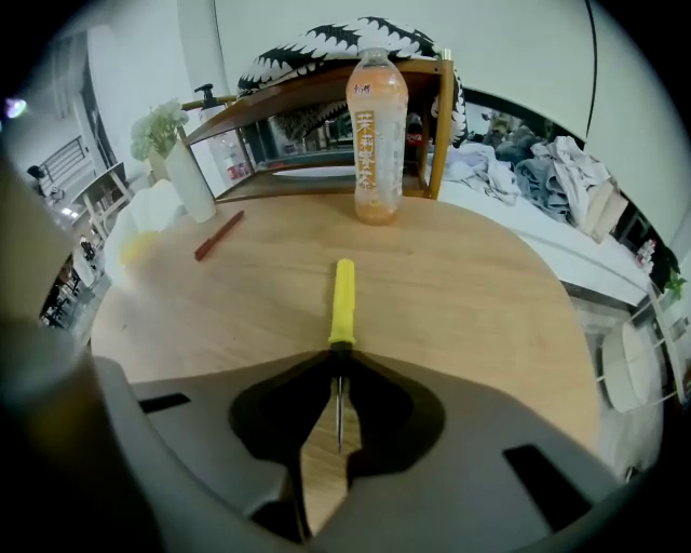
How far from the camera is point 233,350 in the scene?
0.122 m

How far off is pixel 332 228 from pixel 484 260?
0.201 metres

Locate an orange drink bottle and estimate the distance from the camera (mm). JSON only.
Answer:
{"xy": [378, 124], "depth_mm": 126}

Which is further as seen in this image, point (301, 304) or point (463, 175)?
point (463, 175)

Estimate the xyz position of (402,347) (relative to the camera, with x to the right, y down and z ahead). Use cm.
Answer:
(4.5, 5.4, 11.4)

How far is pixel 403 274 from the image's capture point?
0.523ft

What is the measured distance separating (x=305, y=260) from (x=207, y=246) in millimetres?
194

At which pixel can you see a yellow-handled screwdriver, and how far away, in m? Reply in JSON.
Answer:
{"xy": [342, 304], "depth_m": 0.137}

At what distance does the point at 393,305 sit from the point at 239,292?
0.162m

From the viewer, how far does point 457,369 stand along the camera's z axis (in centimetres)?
9.6

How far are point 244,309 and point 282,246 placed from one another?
0.317 ft

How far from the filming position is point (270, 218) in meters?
0.274

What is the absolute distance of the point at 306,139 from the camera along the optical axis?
1.731ft

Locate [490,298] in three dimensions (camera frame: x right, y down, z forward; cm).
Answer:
(14.4, 2.2, 12.7)

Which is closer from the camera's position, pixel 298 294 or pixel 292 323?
pixel 292 323

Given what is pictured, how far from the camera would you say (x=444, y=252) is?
0.574 ft

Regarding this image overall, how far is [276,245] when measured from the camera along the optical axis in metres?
0.214

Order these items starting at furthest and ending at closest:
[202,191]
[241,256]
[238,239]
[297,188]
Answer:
[297,188]
[202,191]
[238,239]
[241,256]

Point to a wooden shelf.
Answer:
[443,127]

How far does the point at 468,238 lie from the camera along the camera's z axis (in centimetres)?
18.8
